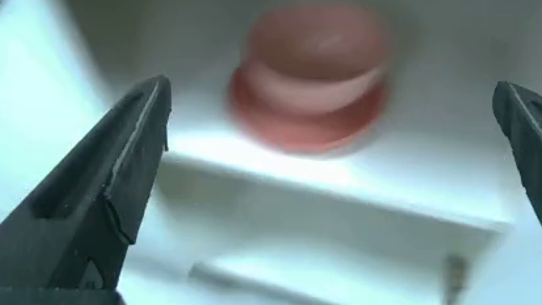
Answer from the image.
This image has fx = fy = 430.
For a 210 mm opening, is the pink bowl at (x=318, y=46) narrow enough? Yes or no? yes
